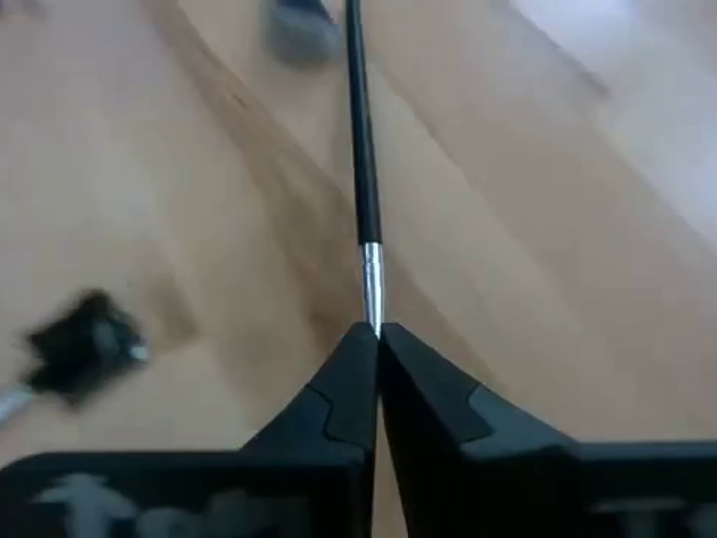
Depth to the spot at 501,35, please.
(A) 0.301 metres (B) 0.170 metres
B
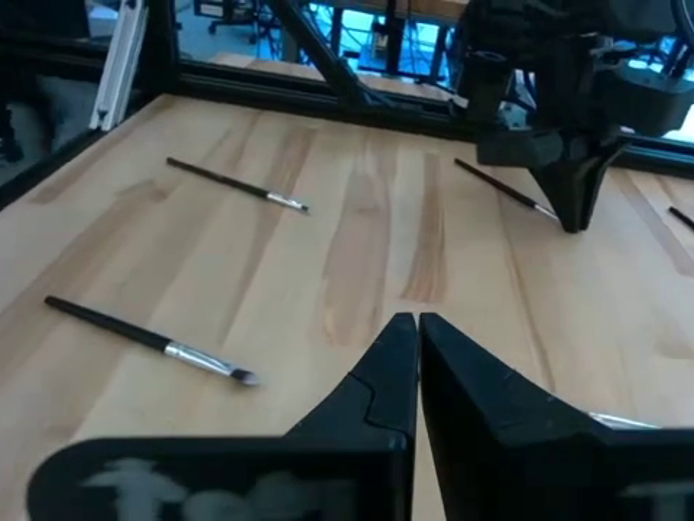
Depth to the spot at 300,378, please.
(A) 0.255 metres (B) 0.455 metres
A
